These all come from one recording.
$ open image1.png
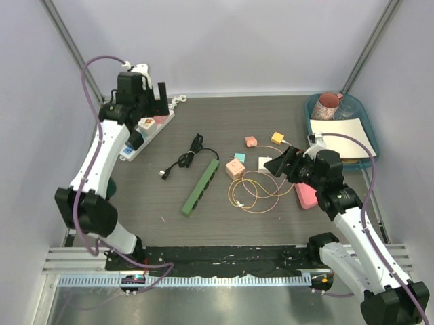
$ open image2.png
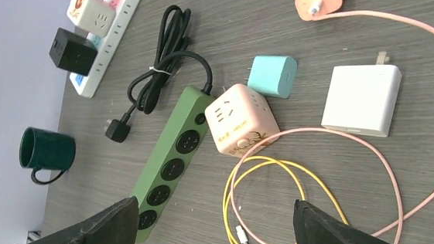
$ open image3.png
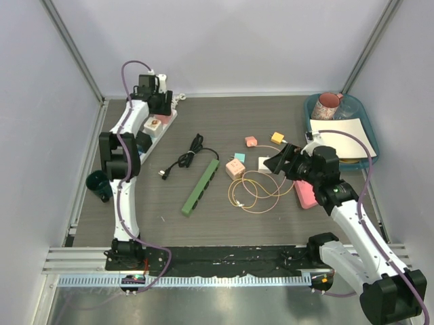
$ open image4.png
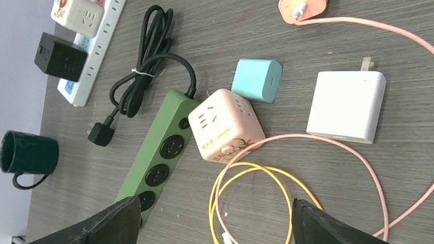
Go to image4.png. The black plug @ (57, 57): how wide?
0.084m
